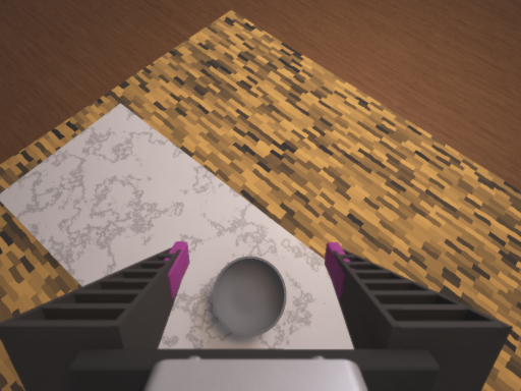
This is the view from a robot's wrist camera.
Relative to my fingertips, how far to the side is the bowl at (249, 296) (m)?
0.011 meters left
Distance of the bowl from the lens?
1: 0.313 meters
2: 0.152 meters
1
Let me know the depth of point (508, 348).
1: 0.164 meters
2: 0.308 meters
2
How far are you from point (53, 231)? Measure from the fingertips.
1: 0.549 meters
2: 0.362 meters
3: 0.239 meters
2
